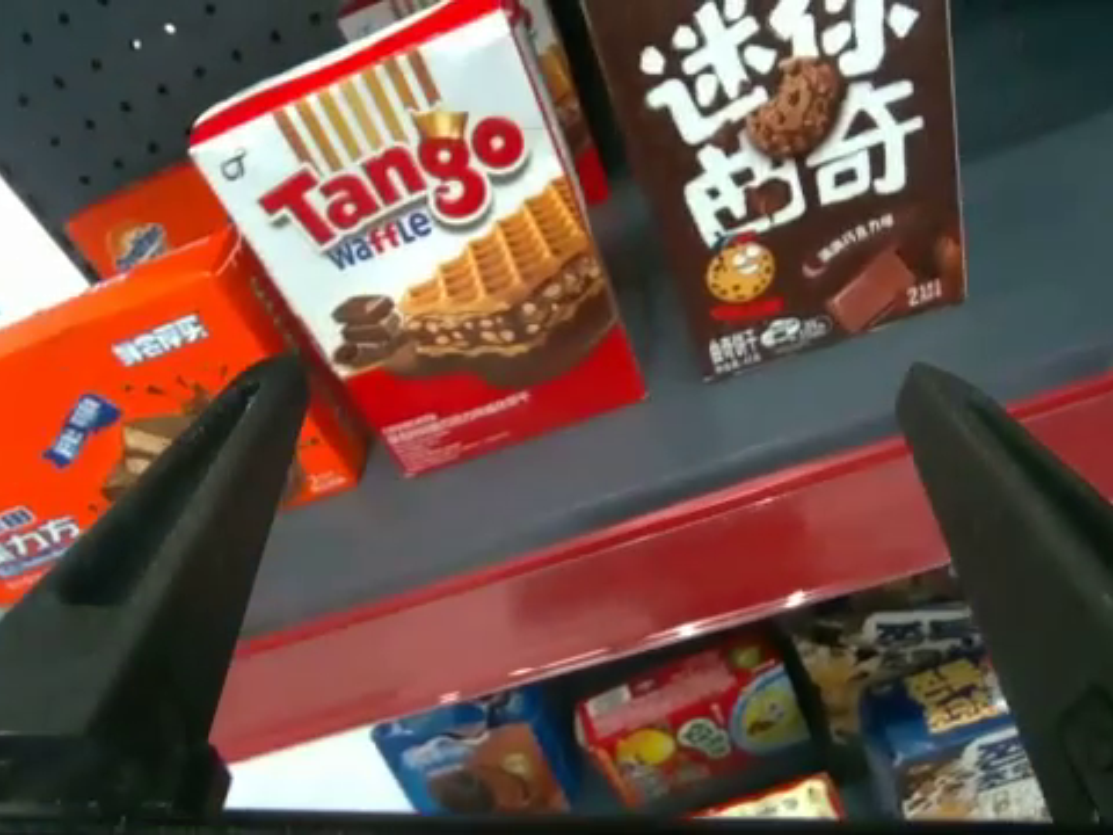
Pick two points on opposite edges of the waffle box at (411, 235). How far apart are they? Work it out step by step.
Physical span ≈ 13.8 cm
Endpoints: (343, 50), (490, 448)
Span in pixels = sqrt((490 - 343)^2 + (448 - 50)^2) = 424 px
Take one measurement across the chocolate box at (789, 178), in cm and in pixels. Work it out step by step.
Physical span ≈ 9.2 cm
Endpoints: (642, 189), (957, 167)
Span in pixels = sqrt((957 - 642)^2 + (189 - 167)^2) = 316 px
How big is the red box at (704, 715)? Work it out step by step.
Physical span ≈ 15.7 cm
Endpoints: (594, 759), (788, 682)
Span in pixels = sqrt((788 - 594)^2 + (759 - 682)^2) = 209 px
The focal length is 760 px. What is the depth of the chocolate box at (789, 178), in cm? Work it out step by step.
Depth = focal length * physical span / span in pixels = 760 * 9.2 / 316 = 22.1 cm
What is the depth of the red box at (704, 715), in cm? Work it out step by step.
Depth = focal length * physical span / span in pixels = 760 * 15.7 / 209 = 57.1 cm
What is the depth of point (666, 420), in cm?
26.1
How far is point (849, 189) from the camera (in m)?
0.223
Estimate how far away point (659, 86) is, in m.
0.203
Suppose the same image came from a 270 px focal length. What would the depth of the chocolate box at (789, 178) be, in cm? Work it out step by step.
Depth = focal length * physical span / span in pixels = 270 * 9.2 / 316 = 7.9 cm
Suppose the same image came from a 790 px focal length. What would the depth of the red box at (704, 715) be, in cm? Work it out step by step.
Depth = focal length * physical span / span in pixels = 790 * 15.7 / 209 = 59.3 cm
